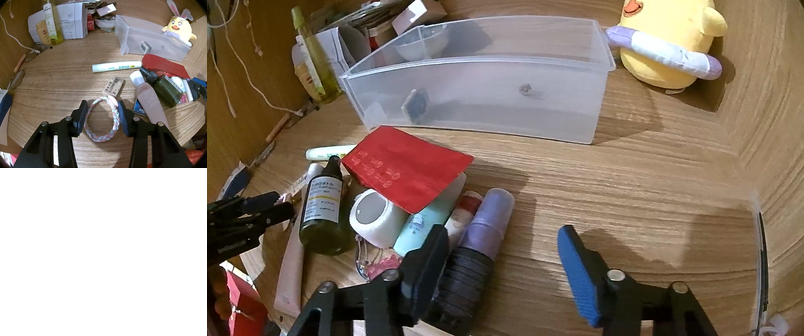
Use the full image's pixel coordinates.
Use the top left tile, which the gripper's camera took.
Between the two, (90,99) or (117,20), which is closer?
(90,99)

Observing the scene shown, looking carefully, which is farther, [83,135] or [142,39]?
[142,39]

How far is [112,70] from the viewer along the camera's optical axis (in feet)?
0.55

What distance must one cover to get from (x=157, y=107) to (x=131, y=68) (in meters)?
0.10

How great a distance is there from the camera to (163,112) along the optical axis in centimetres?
10.3

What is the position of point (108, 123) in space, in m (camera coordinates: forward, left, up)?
(0.113, -0.007, -0.058)

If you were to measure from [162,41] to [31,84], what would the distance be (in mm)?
347

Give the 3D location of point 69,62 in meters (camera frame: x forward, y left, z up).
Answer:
(0.186, 0.081, 0.051)

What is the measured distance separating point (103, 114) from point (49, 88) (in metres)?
0.12

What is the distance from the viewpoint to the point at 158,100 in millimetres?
113

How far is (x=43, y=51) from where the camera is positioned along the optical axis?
223 millimetres

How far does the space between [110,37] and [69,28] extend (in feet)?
0.49

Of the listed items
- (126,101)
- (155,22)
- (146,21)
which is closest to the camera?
(126,101)

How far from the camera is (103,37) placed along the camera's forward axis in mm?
264

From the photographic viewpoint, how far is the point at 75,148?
8.9cm

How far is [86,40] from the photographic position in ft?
0.81

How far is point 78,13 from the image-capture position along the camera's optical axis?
0.579 ft

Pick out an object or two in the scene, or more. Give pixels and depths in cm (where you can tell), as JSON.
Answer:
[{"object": "eraser", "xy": [112, 86], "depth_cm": 13.6}, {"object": "braided bracelet", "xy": [101, 120]}, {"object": "wooden desk", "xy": [61, 82], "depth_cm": 15.3}]
